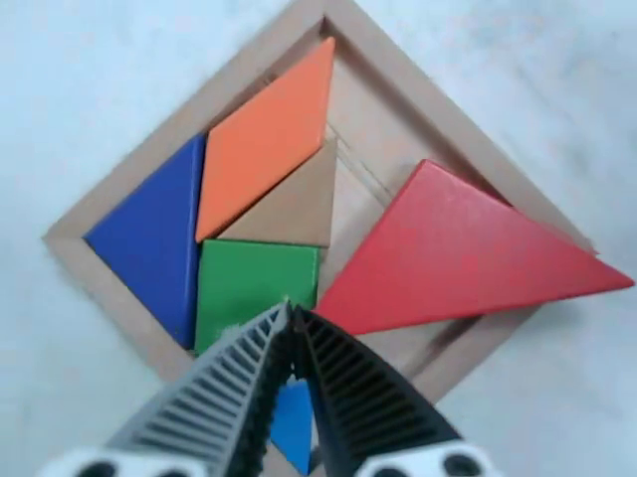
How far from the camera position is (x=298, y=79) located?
13.3 centimetres

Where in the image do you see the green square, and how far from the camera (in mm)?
(254,283), 132 mm

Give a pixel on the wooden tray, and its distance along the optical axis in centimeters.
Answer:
[120,288], 13.5 centimeters

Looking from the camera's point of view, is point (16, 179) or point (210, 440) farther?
point (16, 179)

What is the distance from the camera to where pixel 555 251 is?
0.397ft

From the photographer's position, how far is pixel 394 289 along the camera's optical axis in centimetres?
12.7

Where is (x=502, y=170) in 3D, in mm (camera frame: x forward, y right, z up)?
(130, 55, 18)

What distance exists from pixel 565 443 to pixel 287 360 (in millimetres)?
90

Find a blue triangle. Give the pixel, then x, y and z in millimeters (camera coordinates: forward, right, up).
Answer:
(150, 239), at (134, -46, -2)

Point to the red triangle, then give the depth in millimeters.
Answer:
(458, 253), 125 millimeters

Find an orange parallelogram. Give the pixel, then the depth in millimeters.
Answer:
[264,139], 133 millimeters

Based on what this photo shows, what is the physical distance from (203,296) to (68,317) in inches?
1.93

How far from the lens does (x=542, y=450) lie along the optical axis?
137mm

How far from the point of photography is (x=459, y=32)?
0.13m

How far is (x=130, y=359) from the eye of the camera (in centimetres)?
14.5

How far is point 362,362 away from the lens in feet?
0.34

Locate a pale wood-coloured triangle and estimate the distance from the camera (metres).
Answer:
[290,204], 0.133 metres

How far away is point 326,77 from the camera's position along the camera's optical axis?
13.2 centimetres

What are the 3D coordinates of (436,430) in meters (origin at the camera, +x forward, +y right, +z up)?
(0.087, 0.025, -0.038)

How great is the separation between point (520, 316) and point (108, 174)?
12.9cm

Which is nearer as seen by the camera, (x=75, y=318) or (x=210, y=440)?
(x=210, y=440)

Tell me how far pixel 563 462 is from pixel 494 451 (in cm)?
2.1
